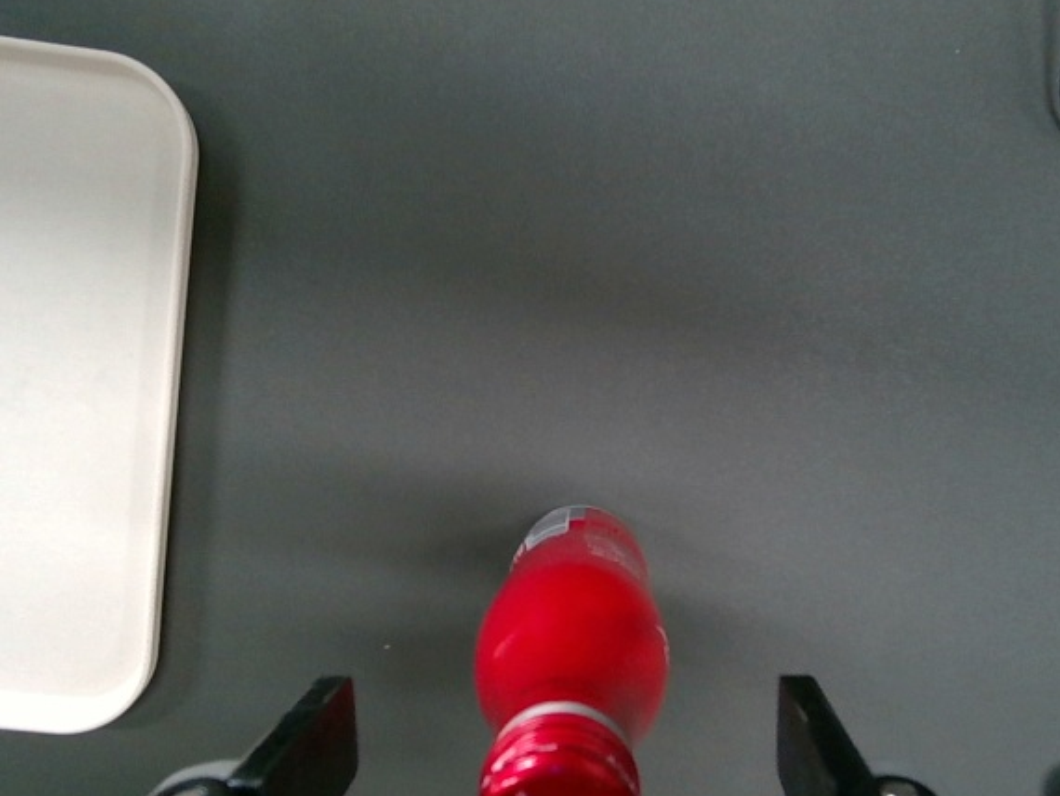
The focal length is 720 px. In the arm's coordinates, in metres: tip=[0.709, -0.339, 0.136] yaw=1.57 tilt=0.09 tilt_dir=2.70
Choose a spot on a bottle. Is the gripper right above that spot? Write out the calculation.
Bottle: at (568, 636)
Where the gripper would land: (558, 687)
Gap right in the picture: about 0.002 m
Gap up in the picture: about 0.009 m
Picture right, in the arm's axes = (cos(yaw), sin(yaw)) = (cos(1.57), sin(1.57)) = (0.001, 1.000)
Picture up, in the arm's axes = (-sin(yaw), cos(yaw)) = (-1.000, 0.001)
Move = gap right * picture right + gap up * picture up = 0.002 * (0.001, 1.000) + 0.009 * (-1.000, 0.001) = (-0.009, 0.002) m
New position = tip + move = (0.709, -0.339) + (-0.009, 0.002) = (0.700, -0.337) m
Distance to move = sqrt((-0.009)^2 + 0.002^2) = 0.009 m
Lined up (within 0.02 m)? 0.009 < 0.02, so yes
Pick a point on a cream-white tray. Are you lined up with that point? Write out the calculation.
Cream-white tray: at (77, 367)
Where the gripper would land: (558, 687)
Gap right in the picture: about -0.190 m
Gap up in the picture: about 0.081 m
Picture right, in the arm's axes = (cos(yaw), sin(yaw)) = (cos(1.57), sin(1.57)) = (0.001, 1.000)
Picture up, in the arm's axes = (-sin(yaw), cos(yaw)) = (-1.000, 0.001)
Move = gap right * picture right + gap up * picture up = -0.190 * (0.001, 1.000) + 0.081 * (-1.000, 0.001) = (-0.081, -0.190) m
New position = tip + move = (0.709, -0.339) + (-0.081, -0.190) = (0.628, -0.529) m
Distance to move = sqrt((-0.081)^2 + (-0.190)^2) = 0.207 m
Lined up (within 0.02 m)? 0.207 >= 0.02, so no
